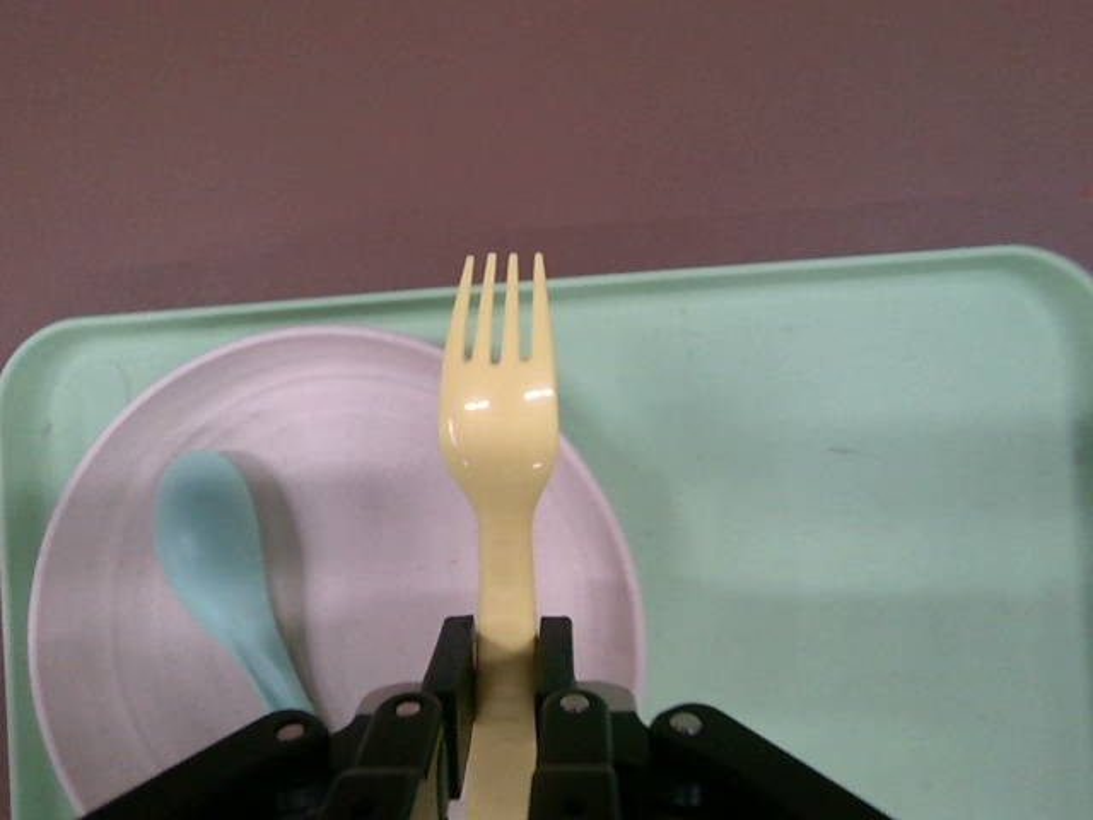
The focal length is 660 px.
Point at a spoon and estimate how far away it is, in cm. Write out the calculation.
Location: (207, 521)
Endpoints: (184, 455), (247, 673)
Size in the image = √((247 - 184)² + (673 - 455)²) = 227 px
True size ≈ 7.5 cm
Distance from the camera = focal length × true size / size in the image = 660 × 7.5 / 227 = 21.8 cm
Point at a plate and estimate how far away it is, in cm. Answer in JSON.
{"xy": [325, 410], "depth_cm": 22.4}
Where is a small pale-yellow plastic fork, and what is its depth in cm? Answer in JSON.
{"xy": [499, 405], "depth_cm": 15.6}
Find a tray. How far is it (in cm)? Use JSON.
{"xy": [837, 451], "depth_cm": 21.6}
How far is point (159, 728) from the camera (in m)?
0.222
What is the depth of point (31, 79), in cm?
24.1
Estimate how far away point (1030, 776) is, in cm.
21.2
